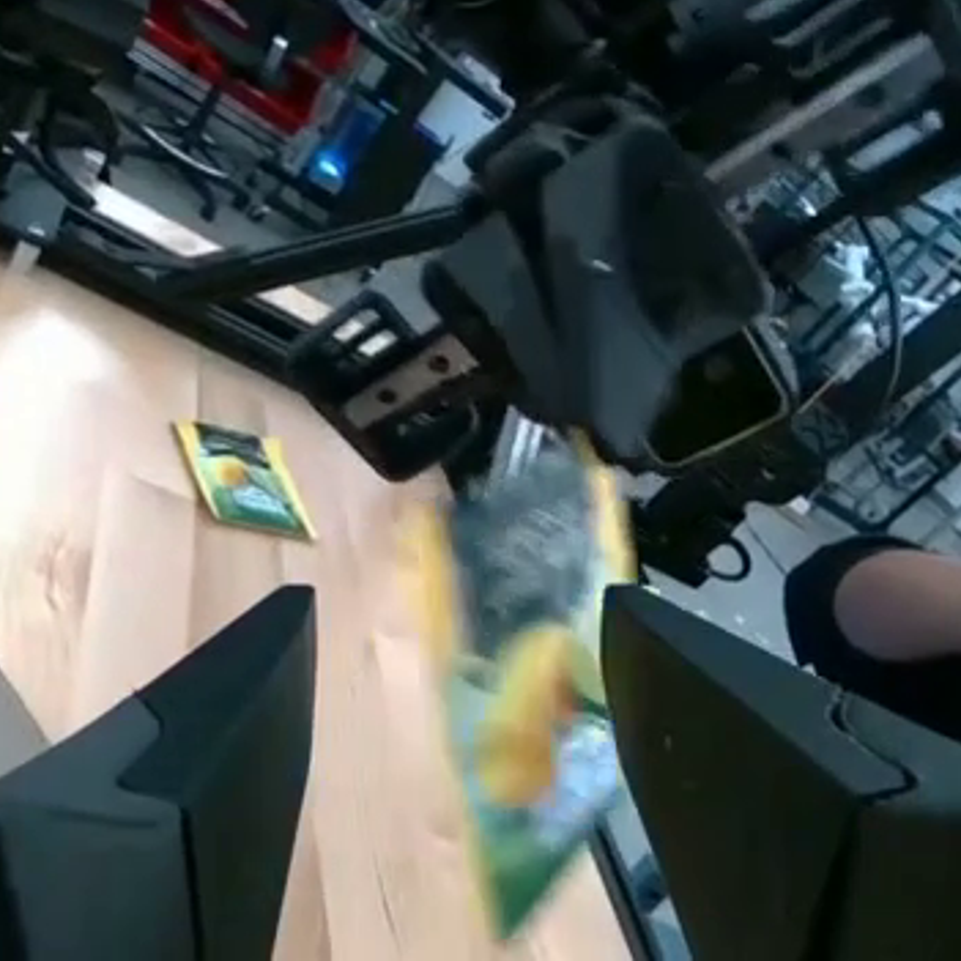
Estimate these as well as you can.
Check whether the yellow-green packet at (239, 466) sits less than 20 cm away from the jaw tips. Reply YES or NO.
NO

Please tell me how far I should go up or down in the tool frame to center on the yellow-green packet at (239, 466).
9.8 cm down

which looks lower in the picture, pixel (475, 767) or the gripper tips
pixel (475, 767)

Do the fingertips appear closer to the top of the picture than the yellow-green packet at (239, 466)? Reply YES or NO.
NO

